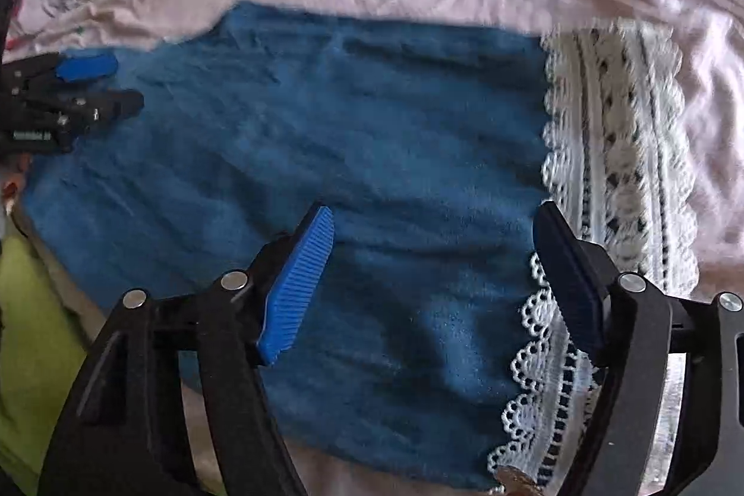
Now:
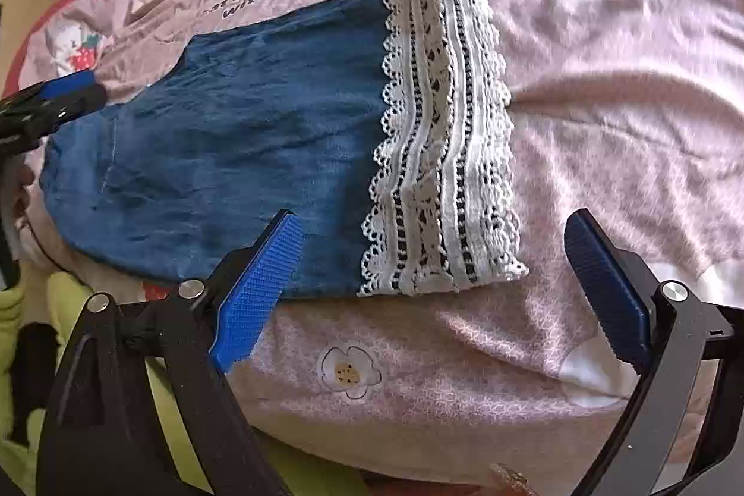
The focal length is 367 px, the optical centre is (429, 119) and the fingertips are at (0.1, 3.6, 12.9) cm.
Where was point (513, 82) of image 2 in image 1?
[698, 254]
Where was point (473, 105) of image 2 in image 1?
[668, 281]
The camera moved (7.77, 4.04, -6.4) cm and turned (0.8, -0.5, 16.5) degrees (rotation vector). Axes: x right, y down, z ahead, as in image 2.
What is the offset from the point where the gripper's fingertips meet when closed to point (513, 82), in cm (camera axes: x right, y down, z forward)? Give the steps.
Same point in image 1: (698, 254)
Lens distortion: too large to triangulate
Depth by eye ≈ 18.0 cm
Right of the camera = (x - centre x) * depth / focal length = (513 - 429) * 18.0 / 367 = 4.1 cm
Down from the camera = (y - centre y) * depth / focal length = (82 - 119) * 18.0 / 367 = -1.8 cm
Offset = (right, down, depth) - fingertips = (4.1, -1.8, 18.0) - (0.1, 3.6, 12.9) = (4.0, -5.4, 5.1) cm
If I closed now, would that point be between the fingertips? no
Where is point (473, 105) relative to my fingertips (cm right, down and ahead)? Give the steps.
Same point in image 1: (668, 281)
Lens distortion: too large to triangulate
Depth by eye ≈ 16.7 cm
Right of the camera = (x - centre x) * depth / focal length = (473 - 429) * 16.7 / 367 = 2.0 cm
Down from the camera = (y - centre y) * depth / focal length = (105 - 119) * 16.7 / 367 = -0.6 cm
Offset = (right, down, depth) - fingertips = (2.0, -0.6, 16.7) - (0.1, 3.6, 12.9) = (1.9, -4.2, 3.8) cm
If I closed now, would that point be between the fingertips? no
